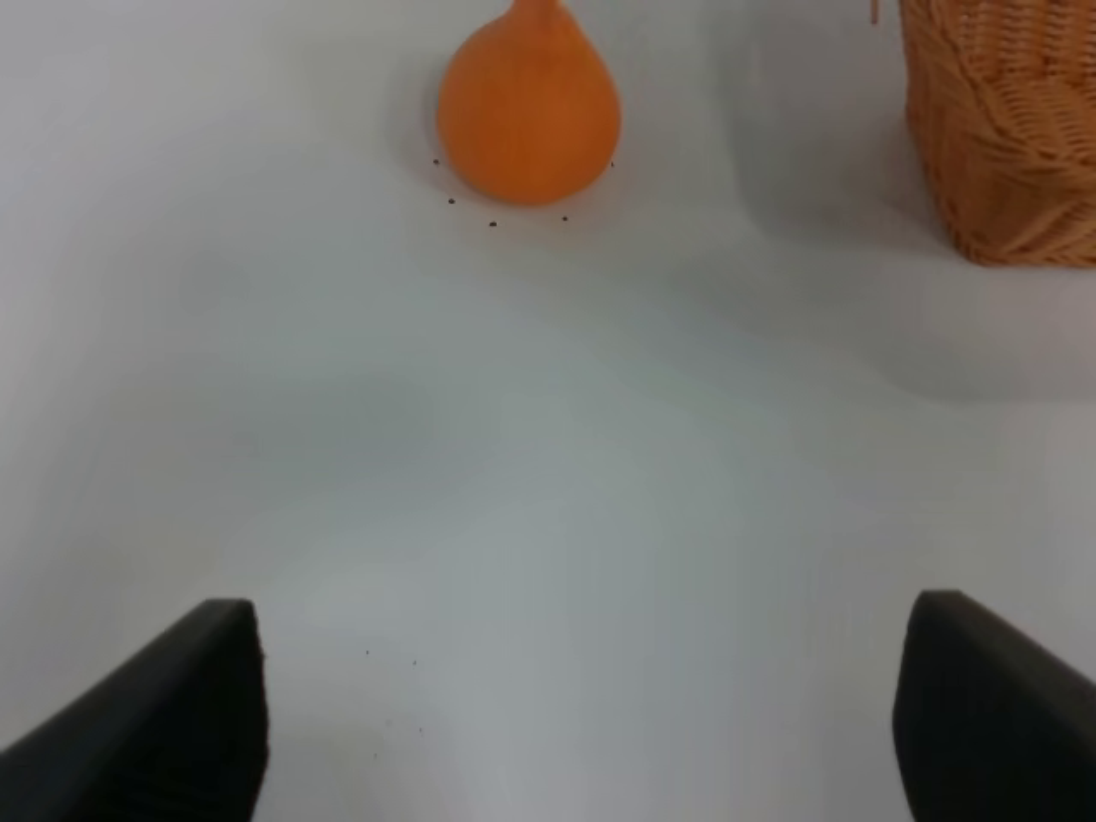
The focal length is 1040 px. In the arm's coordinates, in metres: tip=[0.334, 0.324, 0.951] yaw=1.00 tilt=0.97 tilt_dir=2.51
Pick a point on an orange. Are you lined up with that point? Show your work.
Orange: pixel (526, 107)
Going straight down, the gripper lands: below the picture
Offset right in the picture: about 0.002 m
Offset up in the picture: about 0.306 m
Picture right, in the arm's axes = (cos(yaw), sin(yaw)) = (cos(1.00), sin(1.00)) = (0.540, 0.841)
Picture up, in the arm's axes = (-sin(yaw), cos(yaw)) = (-0.841, 0.540)
Move = offset right * picture right + offset up * picture up = 0.002 * (0.540, 0.841) + 0.306 * (-0.841, 0.540) = (-0.256, 0.167) m
New position = tip + move = (0.334, 0.324) + (-0.256, 0.167) = (0.078, 0.491) m
Length of the move = sqrt((-0.256)^2 + 0.167^2) = 0.306 m
Lined up (within 0.02 m)? 0.306 >= 0.02, so no
